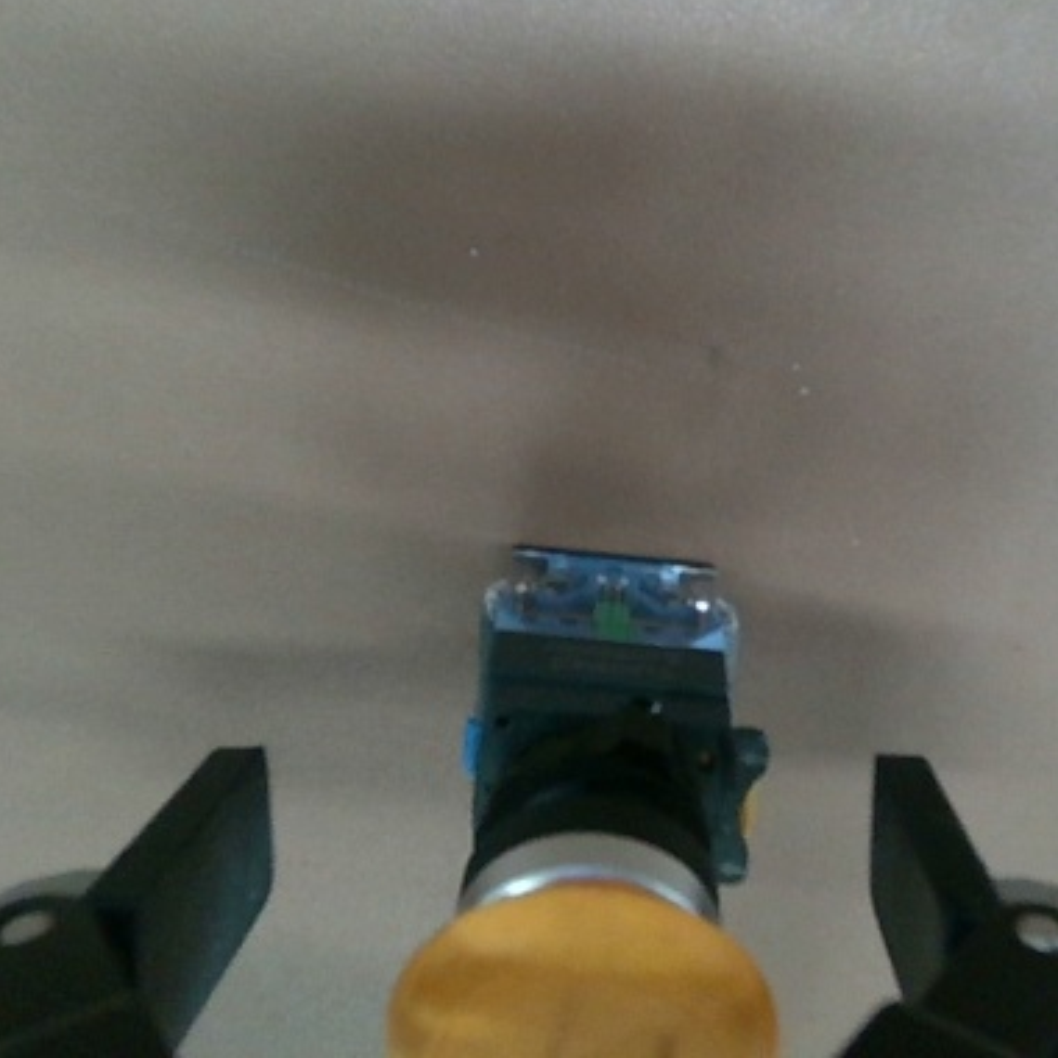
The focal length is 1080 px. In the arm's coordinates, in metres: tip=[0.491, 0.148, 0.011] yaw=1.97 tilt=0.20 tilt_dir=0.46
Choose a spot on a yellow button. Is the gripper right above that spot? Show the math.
Yellow button: pixel (580, 989)
Spot straight below the gripper: (585, 729)
Gap right in the picture ≈ 0.003 m
Gap up in the picture ≈ 0.026 m (measured parallel to the ground, though from here the point appears below the landing spot)
Picture right, in the arm's axes = (cos(yaw), sin(yaw)) = (cos(1.97), sin(1.97)) = (-0.389, 0.921)
Picture up, in the arm's axes = (-sin(yaw), cos(yaw)) = (-0.921, -0.389)
Move = gap right × picture right + gap up × picture up = 0.003 × (-0.389, 0.921) + 0.026 × (-0.921, -0.389) = (-0.025, -0.007) m
Target = tip + move = (0.491, 0.148) + (-0.025, -0.007) = (0.466, 0.141) m
Distance to move = √((-0.025)² + (-0.007)²) = 0.026 m
Lined up (within 0.02 m)? 0.026 ≥ 0.02, so no
